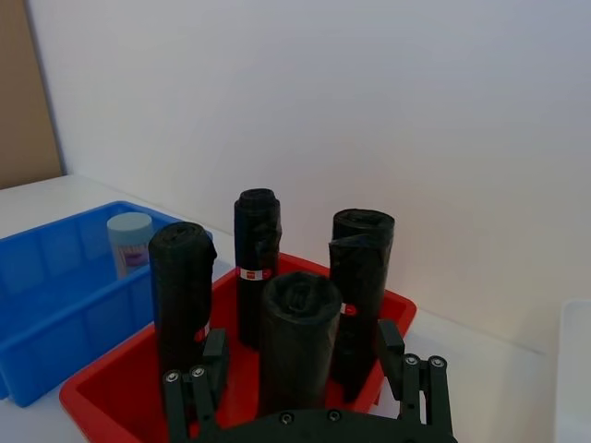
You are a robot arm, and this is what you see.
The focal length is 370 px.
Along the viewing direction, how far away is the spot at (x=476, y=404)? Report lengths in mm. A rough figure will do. 323 mm from the camera.
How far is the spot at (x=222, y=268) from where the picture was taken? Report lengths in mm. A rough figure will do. 513 mm, roughly.
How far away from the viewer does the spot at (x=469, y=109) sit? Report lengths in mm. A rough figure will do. Roughly 346 mm.
